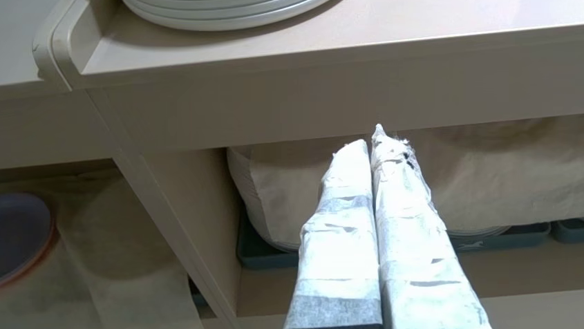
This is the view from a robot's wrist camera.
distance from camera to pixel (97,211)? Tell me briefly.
Around 844 millimetres.

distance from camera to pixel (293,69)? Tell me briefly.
Around 366 millimetres.

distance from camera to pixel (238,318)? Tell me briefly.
Around 739 millimetres.

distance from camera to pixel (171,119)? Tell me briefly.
Around 418 millimetres.

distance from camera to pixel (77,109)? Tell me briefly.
Around 406 millimetres.

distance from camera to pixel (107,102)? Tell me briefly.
Around 400 millimetres.

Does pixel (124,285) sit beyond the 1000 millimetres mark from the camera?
No

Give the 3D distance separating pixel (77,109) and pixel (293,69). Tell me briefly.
About 195 millimetres, straight-line.

